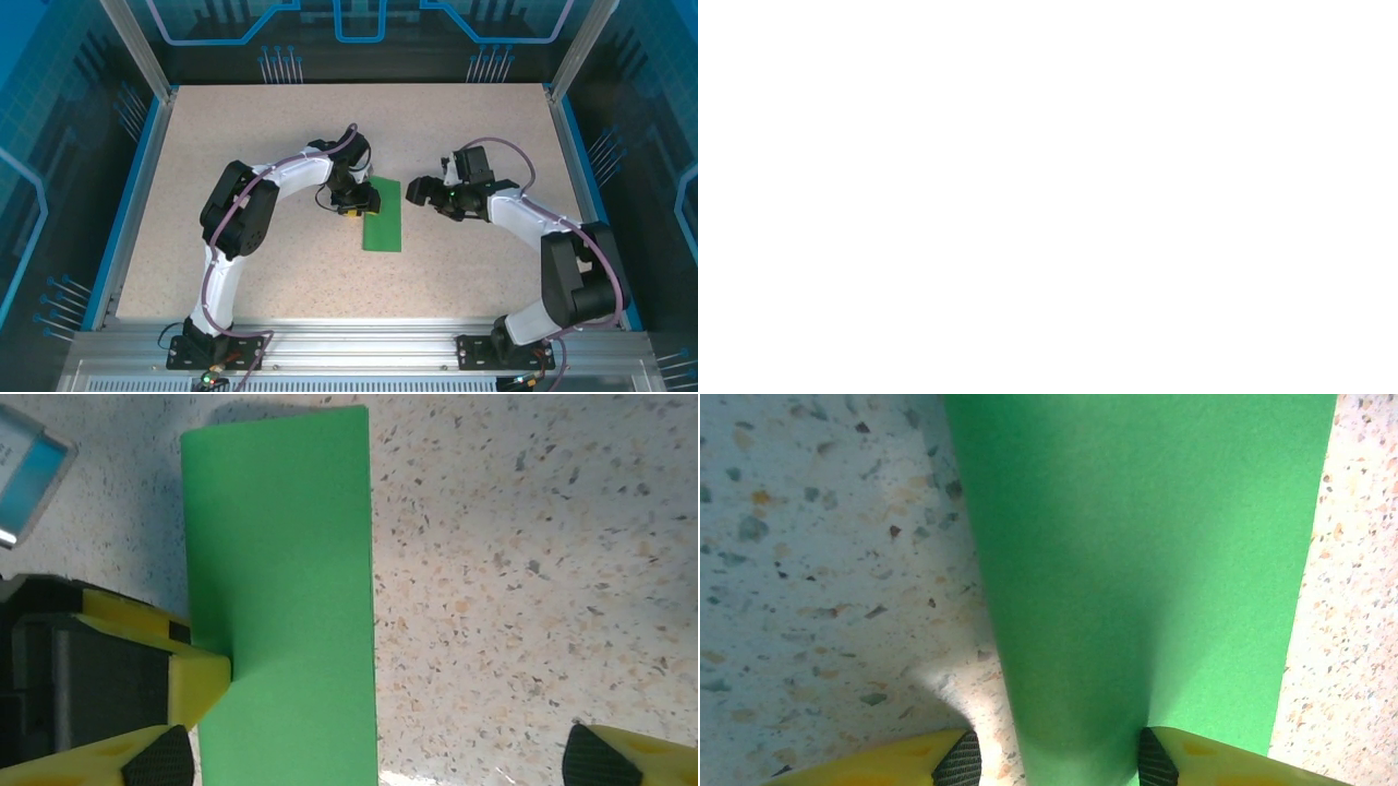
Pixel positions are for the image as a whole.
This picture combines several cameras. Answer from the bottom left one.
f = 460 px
Is the paper @ column 283, row 588 positioned less than 20 centimetres from the arm's fingertips? (yes/no) Answer: yes
